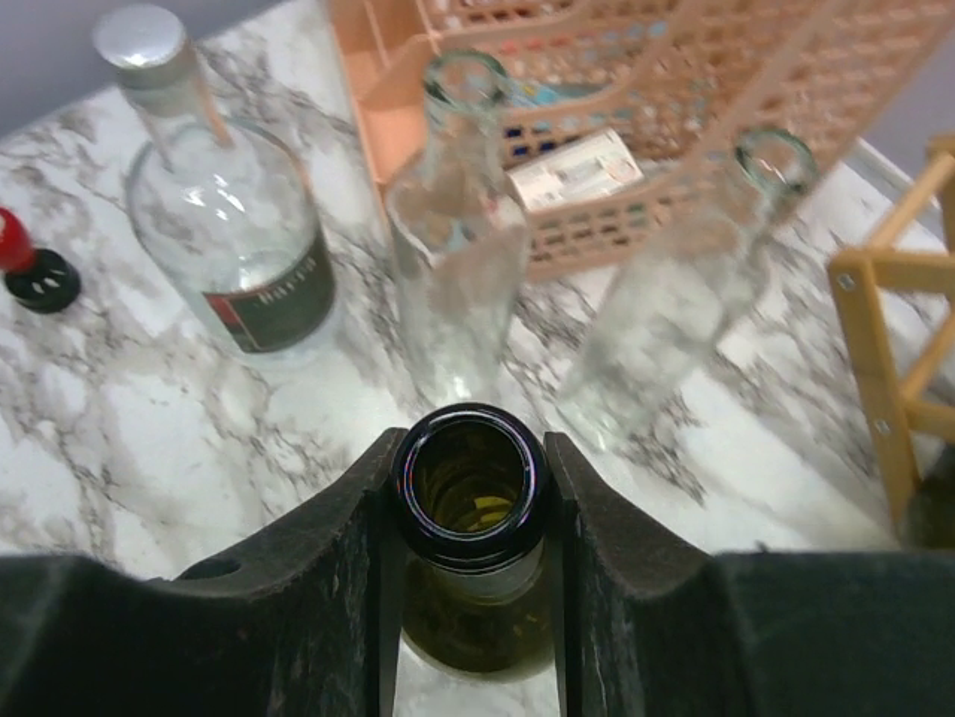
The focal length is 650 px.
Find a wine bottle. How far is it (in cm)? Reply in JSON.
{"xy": [467, 481], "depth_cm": 15.0}
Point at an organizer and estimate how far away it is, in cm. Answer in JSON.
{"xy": [709, 67], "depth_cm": 45.0}
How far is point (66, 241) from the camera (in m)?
0.463
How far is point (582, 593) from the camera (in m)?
0.085
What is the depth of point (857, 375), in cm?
36.2
